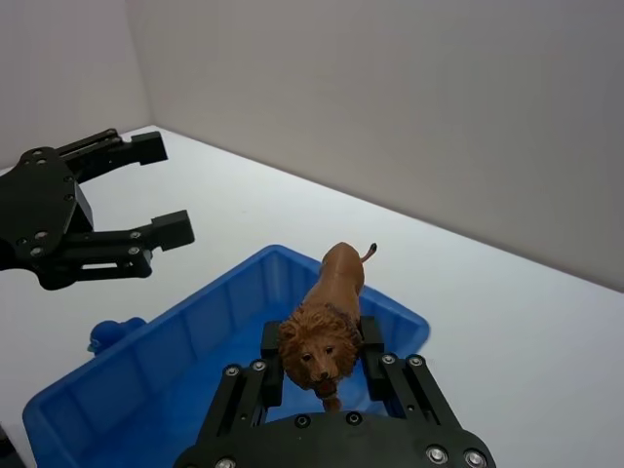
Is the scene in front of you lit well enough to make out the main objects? Yes, the light is a little dim and soft, but the main objects are easy to make out.
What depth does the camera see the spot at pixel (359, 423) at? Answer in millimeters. 110
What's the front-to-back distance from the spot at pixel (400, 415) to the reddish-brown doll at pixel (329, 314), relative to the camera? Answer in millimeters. 30
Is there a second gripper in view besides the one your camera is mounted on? Yes, another black gripper is visible on the left.
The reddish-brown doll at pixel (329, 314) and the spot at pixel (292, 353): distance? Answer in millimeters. 22
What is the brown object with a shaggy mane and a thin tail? A toy lion
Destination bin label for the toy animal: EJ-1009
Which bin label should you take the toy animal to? EJ-1009
